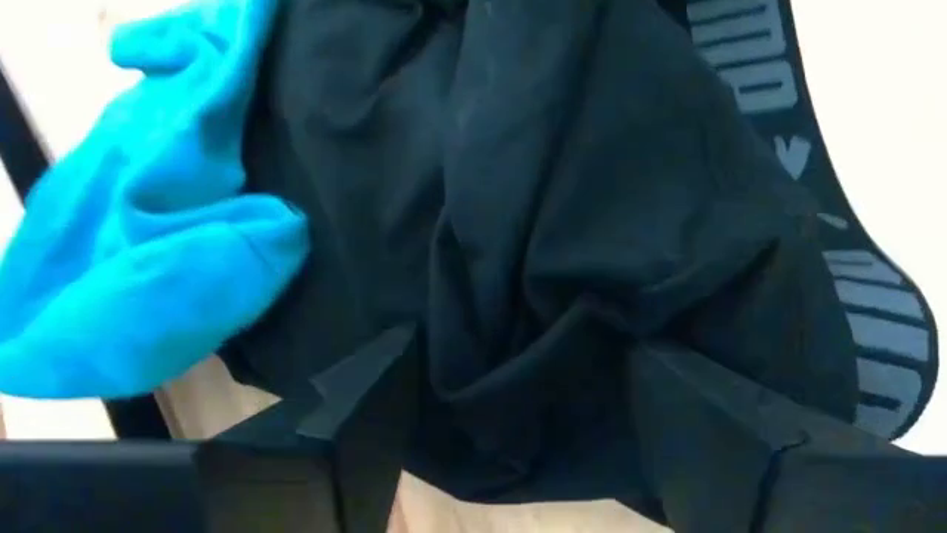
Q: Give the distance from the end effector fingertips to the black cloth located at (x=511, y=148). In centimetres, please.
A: 4.6 centimetres
